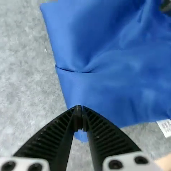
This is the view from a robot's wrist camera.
> 50 centimetres: is the blue shirt at (120, 71) farther than that from the camera?
a) No b) Yes
a
> At what distance from the camera does the small white label at (166, 127) appear?
a) 20.3 centimetres b) 13.1 centimetres
a
> I need to know which of the spot at pixel (93, 112) and the spot at pixel (3, 21) is farther from the camera.
a) the spot at pixel (93, 112) b) the spot at pixel (3, 21)
b
> what is distance of the spot at pixel (158, 78) to the camera
a) 4.9 centimetres b) 18.7 centimetres c) 9.5 centimetres
b
> How far away from the viewer does the spot at pixel (29, 82) sit?
a) 2.0 centimetres b) 9.1 centimetres c) 4.2 centimetres d) 19.5 centimetres
d
